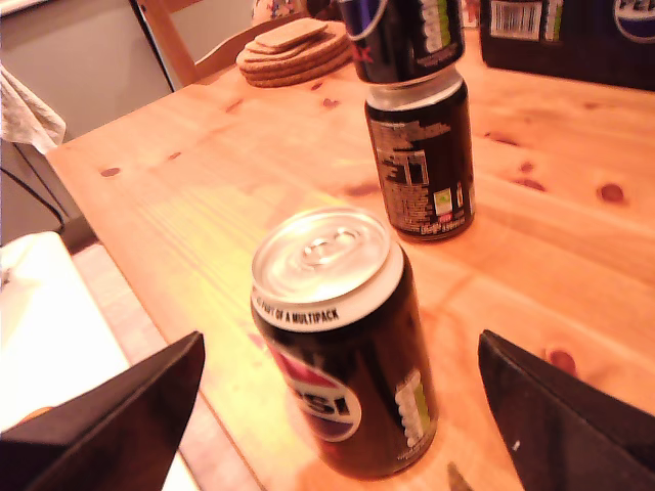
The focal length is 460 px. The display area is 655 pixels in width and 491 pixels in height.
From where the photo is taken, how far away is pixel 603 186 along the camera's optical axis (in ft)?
1.109

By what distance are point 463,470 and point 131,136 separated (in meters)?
0.639

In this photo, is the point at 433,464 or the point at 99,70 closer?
the point at 433,464

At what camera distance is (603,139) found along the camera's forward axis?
38.2 centimetres

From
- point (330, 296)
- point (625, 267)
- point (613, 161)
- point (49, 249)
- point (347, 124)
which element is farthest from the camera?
point (347, 124)

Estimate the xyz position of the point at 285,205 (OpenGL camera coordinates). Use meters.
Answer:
(-0.046, 0.040, -0.426)

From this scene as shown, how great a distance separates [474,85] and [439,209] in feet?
0.909

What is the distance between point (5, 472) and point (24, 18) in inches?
79.61

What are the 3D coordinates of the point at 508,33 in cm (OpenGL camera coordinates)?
(18.8, 23.3, -50.5)

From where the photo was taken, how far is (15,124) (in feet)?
5.220

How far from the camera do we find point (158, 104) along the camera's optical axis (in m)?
0.763

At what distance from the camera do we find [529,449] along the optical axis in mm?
105

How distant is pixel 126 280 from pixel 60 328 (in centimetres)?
6.4

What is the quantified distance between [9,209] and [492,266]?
1.925 metres

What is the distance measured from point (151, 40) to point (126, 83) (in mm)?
203

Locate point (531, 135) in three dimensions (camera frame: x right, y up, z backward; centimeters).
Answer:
(17.6, 10.0, -41.5)

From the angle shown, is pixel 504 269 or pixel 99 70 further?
pixel 99 70

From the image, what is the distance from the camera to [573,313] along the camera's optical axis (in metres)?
0.262

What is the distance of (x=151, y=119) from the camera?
2.335 feet

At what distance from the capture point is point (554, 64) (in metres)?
0.481

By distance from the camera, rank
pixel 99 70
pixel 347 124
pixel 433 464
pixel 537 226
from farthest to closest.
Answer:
pixel 99 70, pixel 347 124, pixel 537 226, pixel 433 464

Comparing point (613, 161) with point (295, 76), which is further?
point (295, 76)

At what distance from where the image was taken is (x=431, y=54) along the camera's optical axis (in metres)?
0.253
